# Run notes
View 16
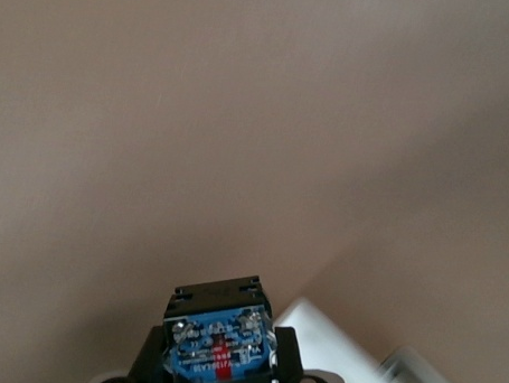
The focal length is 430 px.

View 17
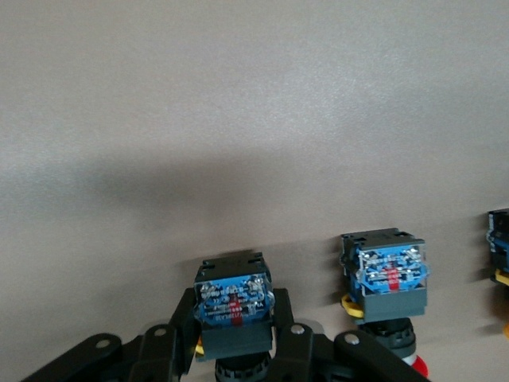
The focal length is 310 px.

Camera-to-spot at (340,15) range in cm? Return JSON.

{"value_cm": 15.6}

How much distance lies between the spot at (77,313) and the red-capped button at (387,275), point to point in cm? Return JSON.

{"value_cm": 17.2}

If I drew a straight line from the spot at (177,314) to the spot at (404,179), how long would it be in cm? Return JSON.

{"value_cm": 13.7}

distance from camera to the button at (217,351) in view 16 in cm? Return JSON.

{"value_cm": 13.7}

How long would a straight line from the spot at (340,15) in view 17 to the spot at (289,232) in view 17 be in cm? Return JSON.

{"value_cm": 11.7}

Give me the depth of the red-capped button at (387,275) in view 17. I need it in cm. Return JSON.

{"value_cm": 15.0}

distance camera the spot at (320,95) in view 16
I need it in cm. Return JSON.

{"value_cm": 31.8}

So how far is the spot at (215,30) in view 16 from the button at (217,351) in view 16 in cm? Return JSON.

{"value_cm": 23.9}

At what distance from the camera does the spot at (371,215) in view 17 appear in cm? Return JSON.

{"value_cm": 17.5}

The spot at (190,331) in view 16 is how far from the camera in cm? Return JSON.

{"value_cm": 13.8}

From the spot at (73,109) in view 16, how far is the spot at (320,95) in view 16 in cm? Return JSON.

{"value_cm": 18.0}

